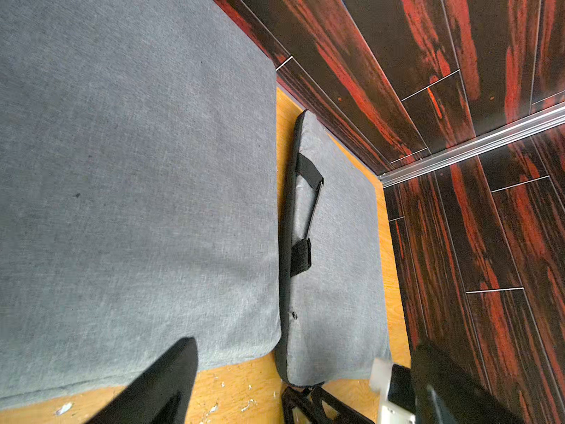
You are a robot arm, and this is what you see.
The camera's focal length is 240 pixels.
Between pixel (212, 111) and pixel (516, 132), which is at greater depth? pixel (516, 132)
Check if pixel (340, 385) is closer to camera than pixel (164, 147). nope
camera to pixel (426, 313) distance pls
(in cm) approx. 62.1 cm
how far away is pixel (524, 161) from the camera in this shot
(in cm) approx. 54.4 cm
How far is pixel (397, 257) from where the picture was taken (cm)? approx. 70.8 cm
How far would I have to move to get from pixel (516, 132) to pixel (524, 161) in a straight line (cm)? approx. 7.3 cm
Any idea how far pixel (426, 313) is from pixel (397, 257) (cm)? approx. 15.7 cm
